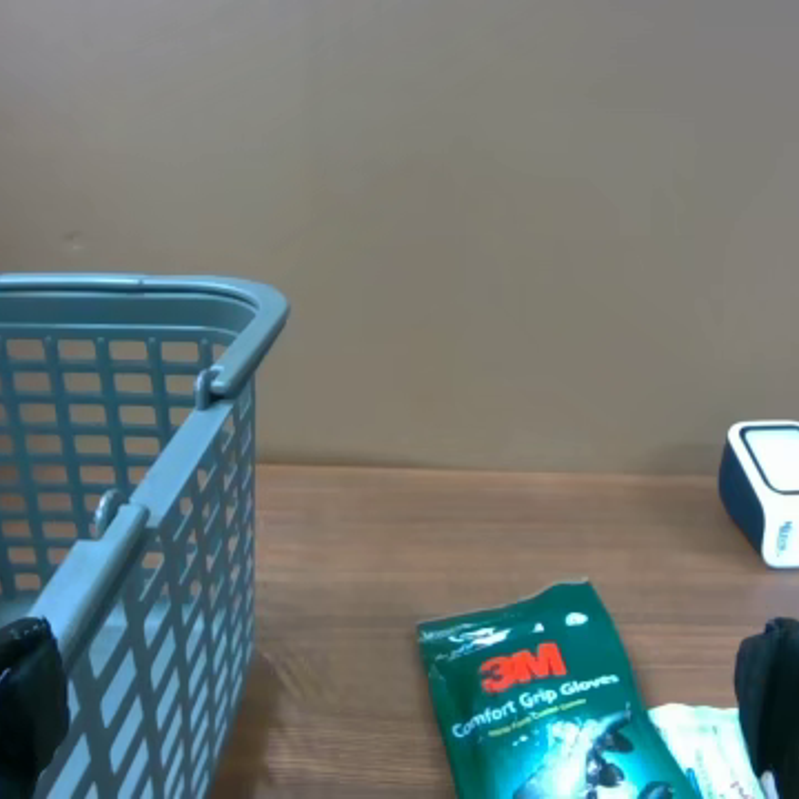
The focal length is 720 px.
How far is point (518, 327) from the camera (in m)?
0.72
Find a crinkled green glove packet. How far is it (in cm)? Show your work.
Location: (551, 735)
Edge pixels: (445, 742), (635, 688)
Apparent size = sqrt((635 - 445)^2 + (742 - 688)^2) = 198 px
Physical size ≈ 12.5 cm
Depth = focal length * physical size / apparent size = 720 * 12.5 / 198 = 45.5 cm
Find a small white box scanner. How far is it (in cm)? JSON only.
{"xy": [789, 491], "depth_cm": 62.5}
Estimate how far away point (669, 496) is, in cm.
73.2
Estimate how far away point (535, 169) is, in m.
0.65
